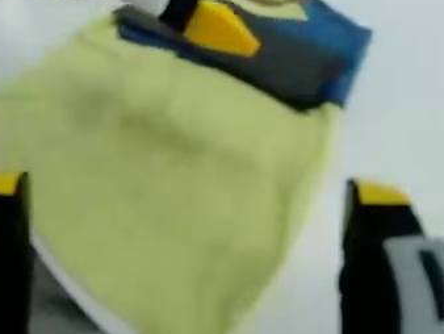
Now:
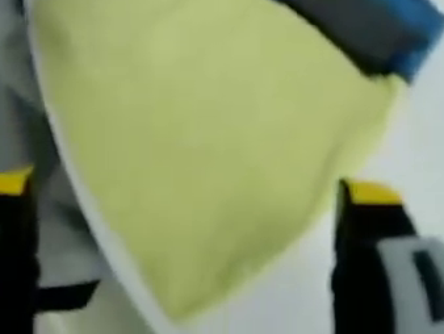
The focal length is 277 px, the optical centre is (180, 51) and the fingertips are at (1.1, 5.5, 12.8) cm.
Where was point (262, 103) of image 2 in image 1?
[207, 165]
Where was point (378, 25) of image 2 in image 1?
[302, 60]
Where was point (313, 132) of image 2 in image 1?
[261, 179]
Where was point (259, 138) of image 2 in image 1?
[213, 197]
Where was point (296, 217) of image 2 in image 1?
[268, 255]
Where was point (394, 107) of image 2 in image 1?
[333, 134]
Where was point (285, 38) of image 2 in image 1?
[217, 98]
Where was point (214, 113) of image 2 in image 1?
[166, 184]
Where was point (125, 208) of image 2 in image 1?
[110, 287]
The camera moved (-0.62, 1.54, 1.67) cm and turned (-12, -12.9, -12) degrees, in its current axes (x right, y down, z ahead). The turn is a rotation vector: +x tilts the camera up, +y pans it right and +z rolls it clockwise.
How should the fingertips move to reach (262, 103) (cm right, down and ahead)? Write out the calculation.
In image 1: (207, 165)
Lens distortion: too large to triangulate
Estimated depth ≈ 19.3 cm
Right of the camera ≈ 5.9 cm
Down from the camera ≈ 3.8 cm
Offset = (right, down, depth) - fingertips = (5.9, 3.8, 19.3) - (1.1, 5.5, 12.8) = (4.8, -1.7, 6.5) cm
Between the fingers? no
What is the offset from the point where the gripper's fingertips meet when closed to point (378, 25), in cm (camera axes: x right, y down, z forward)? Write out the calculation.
In image 1: (302, 60)
Lens distortion: too large to triangulate
Estimated depth ≈ 22.0 cm
Right of the camera ≈ 19.4 cm
Down from the camera ≈ -2.5 cm
Offset = (right, down, depth) - fingertips = (19.4, -2.5, 22.0) - (1.1, 5.5, 12.8) = (18.3, -8.0, 9.2) cm
Between the fingers? no
